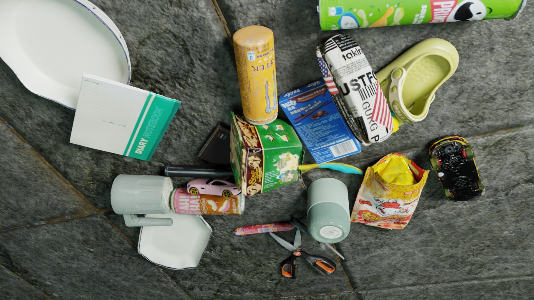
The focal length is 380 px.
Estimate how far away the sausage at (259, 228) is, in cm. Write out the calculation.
Edges: (233, 231), (292, 225)
Real size ≈ 13.7 cm
Size in the image = √((292 − 233)² + (231 − 225)²) = 59 px
Distance from the camera = focal length × real size ÷ size in the image = 380 × 13.7 ÷ 59 = 88.2 cm
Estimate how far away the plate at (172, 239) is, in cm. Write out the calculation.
Edges: (138, 240), (209, 240)
Real size ≈ 17.3 cm
Size in the image = 209 − 138 = 71 px
Distance from the camera = focal length × real size ÷ size in the image = 380 × 17.3 ÷ 71 = 92.6 cm
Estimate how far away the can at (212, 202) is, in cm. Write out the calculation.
Edges: (170, 200), (245, 202)
Real size ≈ 15.7 cm
Size in the image = √((245 − 170)² + (202 − 200)²) = 75 px
Distance from the camera = focal length × real size ÷ size in the image = 380 × 15.7 ÷ 75 = 79.5 cm
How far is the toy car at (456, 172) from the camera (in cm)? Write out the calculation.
Edges: (445, 136), (466, 200)
Real size ≈ 12.2 cm
Size in the image = √((466 − 445)² + (200 − 136)²) = 67 px
Distance from the camera = focal length × real size ÷ size in the image = 380 × 12.2 ÷ 67 = 69.2 cm
